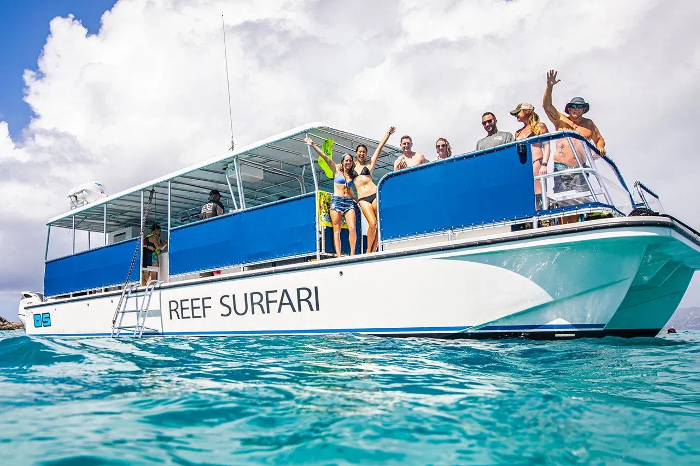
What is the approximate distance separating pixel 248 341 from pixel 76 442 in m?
3.98

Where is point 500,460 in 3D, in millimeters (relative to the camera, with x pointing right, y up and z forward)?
(542, -824, 1799)

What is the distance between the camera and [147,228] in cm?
1298

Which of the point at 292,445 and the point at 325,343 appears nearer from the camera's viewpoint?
the point at 292,445

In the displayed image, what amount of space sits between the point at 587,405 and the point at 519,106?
4191mm

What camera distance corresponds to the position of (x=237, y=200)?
463 inches

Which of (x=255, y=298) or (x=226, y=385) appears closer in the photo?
(x=226, y=385)

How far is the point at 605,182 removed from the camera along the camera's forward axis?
16.7 feet

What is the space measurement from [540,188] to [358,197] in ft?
7.80

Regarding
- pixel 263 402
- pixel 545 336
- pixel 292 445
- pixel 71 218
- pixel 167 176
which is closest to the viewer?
pixel 292 445

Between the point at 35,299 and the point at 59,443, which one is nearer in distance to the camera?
the point at 59,443

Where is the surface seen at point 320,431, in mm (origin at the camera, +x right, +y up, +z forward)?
(-124, -825, 2068)

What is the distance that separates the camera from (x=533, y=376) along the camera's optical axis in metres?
3.29

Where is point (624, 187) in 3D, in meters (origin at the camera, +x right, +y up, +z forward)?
(3.21, 0.54, 5.81)

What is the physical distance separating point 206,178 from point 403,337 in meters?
5.47

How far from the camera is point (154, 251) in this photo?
964 centimetres

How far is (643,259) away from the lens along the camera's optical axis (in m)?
4.96

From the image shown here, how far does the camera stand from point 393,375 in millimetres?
3229

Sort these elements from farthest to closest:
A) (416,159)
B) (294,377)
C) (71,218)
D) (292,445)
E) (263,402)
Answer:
(71,218)
(416,159)
(294,377)
(263,402)
(292,445)

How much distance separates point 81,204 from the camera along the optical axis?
38.0 feet

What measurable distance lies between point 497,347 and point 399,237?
1896 mm

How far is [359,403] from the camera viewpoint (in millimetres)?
2475

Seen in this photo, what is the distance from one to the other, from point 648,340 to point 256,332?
4.84 metres
